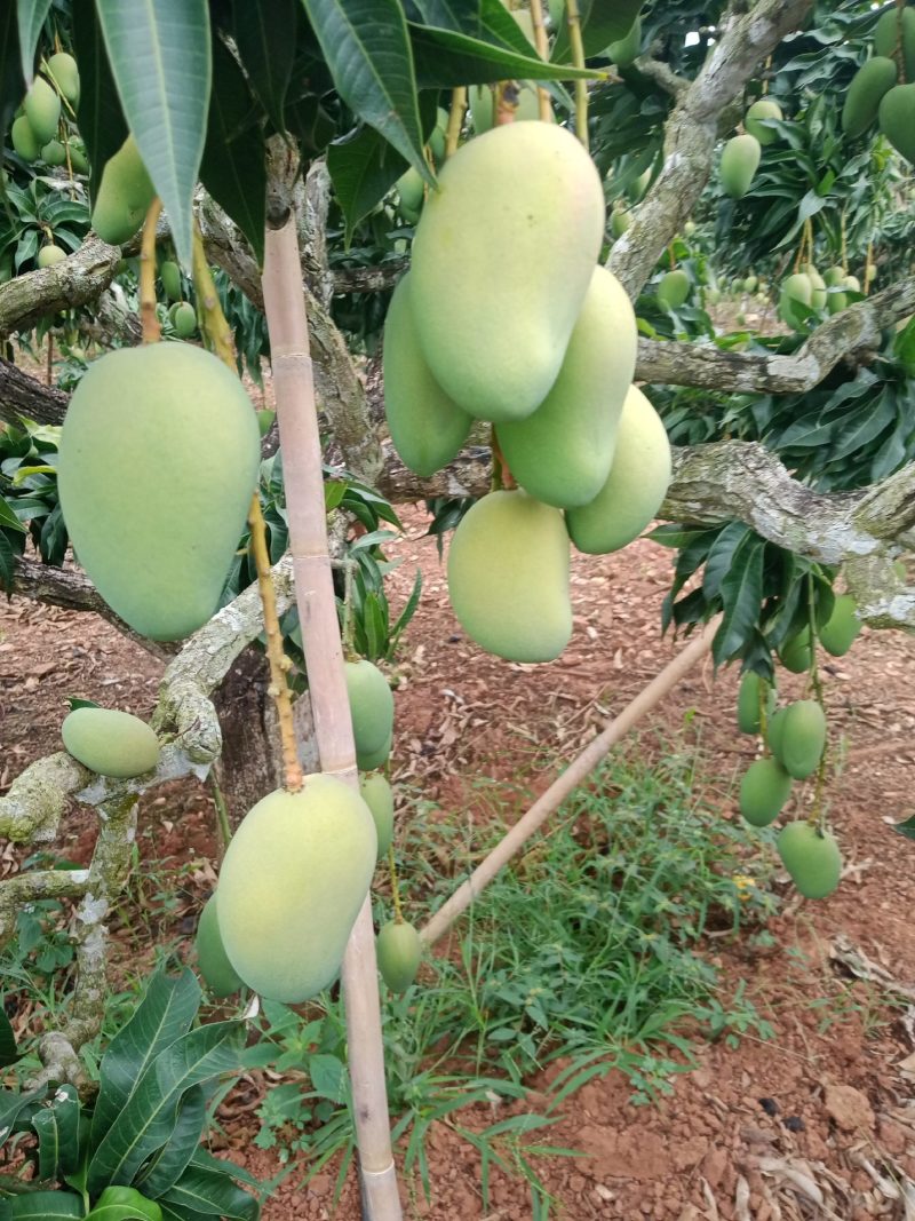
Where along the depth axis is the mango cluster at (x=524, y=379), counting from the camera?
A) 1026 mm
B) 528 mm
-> B
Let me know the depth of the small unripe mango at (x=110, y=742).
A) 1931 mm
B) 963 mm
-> B
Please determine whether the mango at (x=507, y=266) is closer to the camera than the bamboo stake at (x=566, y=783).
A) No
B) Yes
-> B
